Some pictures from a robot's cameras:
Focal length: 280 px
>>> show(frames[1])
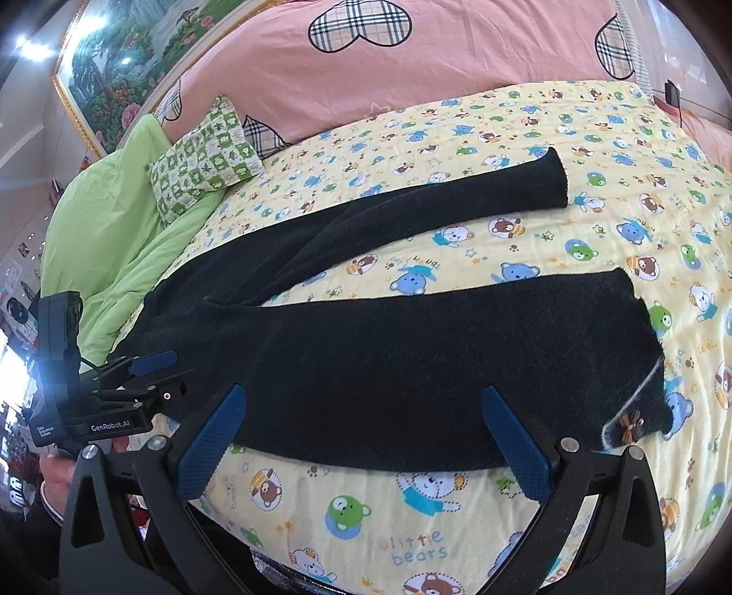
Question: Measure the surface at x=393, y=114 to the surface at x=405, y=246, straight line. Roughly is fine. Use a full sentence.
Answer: Measured in 3D, the distance from the surface at x=393, y=114 to the surface at x=405, y=246 is 16 inches.

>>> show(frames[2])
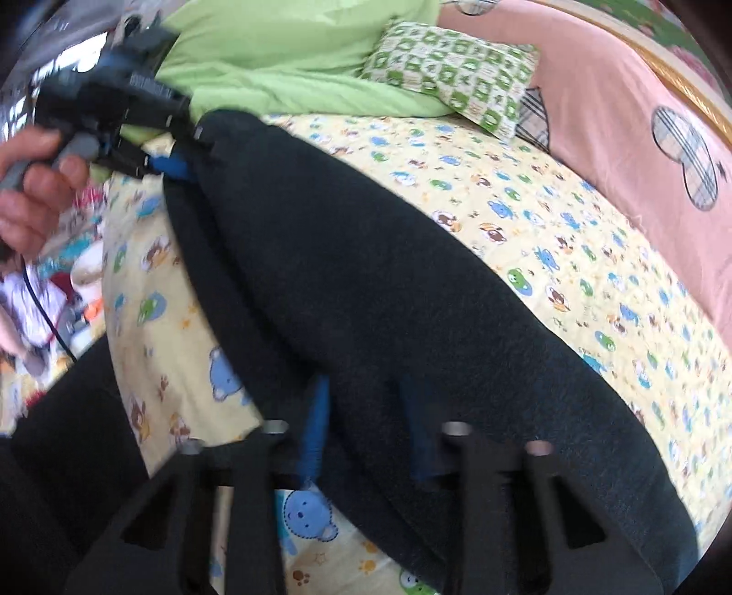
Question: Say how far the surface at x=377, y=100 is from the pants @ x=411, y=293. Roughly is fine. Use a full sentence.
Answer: The segment joining the surface at x=377, y=100 and the pants @ x=411, y=293 has a length of 19 inches.

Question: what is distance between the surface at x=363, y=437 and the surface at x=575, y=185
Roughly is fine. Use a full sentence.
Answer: The real-world distance between the surface at x=363, y=437 and the surface at x=575, y=185 is approximately 21 inches.

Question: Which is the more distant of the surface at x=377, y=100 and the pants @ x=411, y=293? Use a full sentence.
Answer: Of the surface at x=377, y=100 and the pants @ x=411, y=293, the one with the larger depth is the surface at x=377, y=100.

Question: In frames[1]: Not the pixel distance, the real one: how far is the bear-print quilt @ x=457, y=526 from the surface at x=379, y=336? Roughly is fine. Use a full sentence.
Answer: The distance of the bear-print quilt @ x=457, y=526 from the surface at x=379, y=336 is about 5 inches.

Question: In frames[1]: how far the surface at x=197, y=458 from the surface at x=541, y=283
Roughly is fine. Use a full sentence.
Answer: Between the surface at x=197, y=458 and the surface at x=541, y=283, the distance is 7 inches.

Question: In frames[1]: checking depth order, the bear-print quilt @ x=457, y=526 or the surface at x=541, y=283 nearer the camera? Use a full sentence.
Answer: Between the bear-print quilt @ x=457, y=526 and the surface at x=541, y=283, the lens is nearest to the bear-print quilt @ x=457, y=526.

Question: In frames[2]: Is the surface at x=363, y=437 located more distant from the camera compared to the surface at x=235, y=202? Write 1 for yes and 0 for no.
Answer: 0

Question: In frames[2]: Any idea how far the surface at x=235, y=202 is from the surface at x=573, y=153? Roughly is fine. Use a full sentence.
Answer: Taking depth into account, the surface at x=235, y=202 and the surface at x=573, y=153 are 23 inches apart.

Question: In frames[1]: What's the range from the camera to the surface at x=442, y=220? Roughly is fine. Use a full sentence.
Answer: The depth of the surface at x=442, y=220 is 9 inches.

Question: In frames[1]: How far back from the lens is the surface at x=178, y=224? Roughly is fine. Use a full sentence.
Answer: The distance from the camera to the surface at x=178, y=224 is 23 inches.

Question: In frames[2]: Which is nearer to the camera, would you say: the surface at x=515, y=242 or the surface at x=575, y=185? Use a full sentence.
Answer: Of the two, the surface at x=515, y=242 and the surface at x=575, y=185, the one nearest the camera is the surface at x=515, y=242.

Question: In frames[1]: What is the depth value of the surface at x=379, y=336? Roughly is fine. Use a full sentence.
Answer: Measured from the camera, the surface at x=379, y=336 is 7 inches away.

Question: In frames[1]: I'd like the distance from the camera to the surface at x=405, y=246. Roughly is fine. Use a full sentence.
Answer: From the lens, the surface at x=405, y=246 is about 10 inches away.

